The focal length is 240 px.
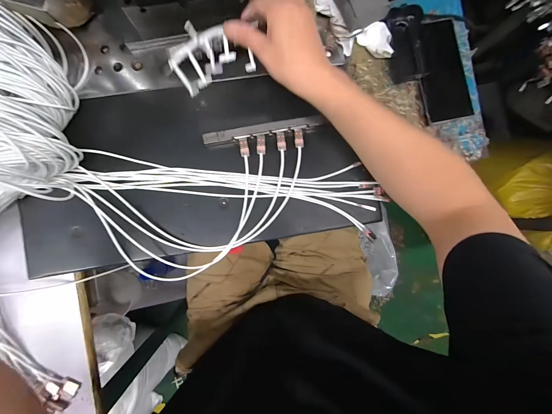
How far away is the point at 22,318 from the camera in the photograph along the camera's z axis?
1.303 feet

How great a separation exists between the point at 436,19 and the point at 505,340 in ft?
1.485

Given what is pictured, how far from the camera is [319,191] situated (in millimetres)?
383

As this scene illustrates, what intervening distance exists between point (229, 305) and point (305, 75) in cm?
44.0

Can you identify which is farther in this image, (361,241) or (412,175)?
(361,241)

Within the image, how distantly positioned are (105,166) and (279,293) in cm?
37.8

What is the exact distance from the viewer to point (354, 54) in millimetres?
387

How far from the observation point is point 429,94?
1.265ft

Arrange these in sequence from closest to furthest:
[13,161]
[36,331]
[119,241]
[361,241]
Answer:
[13,161]
[119,241]
[36,331]
[361,241]

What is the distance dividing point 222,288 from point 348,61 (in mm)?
478

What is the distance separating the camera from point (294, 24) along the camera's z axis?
27.4cm

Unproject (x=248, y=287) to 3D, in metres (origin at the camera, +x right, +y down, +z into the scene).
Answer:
(-0.059, 0.176, 0.530)

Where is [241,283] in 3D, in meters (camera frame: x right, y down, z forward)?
(-0.074, 0.164, 0.523)

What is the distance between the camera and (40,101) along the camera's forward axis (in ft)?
0.994

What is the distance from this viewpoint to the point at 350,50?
0.381 metres

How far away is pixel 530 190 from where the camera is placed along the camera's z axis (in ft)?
2.338

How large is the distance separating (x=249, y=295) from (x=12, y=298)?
0.395m

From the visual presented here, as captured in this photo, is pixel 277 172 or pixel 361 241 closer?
pixel 277 172

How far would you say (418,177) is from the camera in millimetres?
287

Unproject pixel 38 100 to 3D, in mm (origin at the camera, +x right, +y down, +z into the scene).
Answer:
(-294, -132, 301)

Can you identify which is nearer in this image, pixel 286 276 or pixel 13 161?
pixel 13 161

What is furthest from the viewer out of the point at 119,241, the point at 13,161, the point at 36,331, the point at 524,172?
the point at 524,172

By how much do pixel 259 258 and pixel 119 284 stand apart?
0.871m
